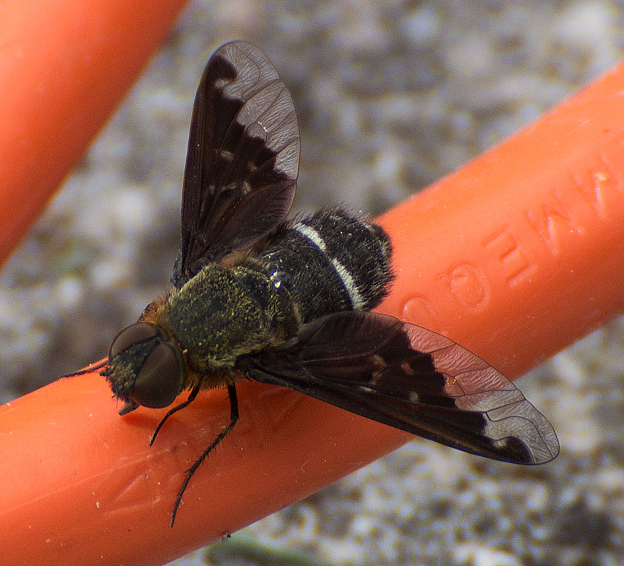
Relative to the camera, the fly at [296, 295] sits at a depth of 4.1cm.
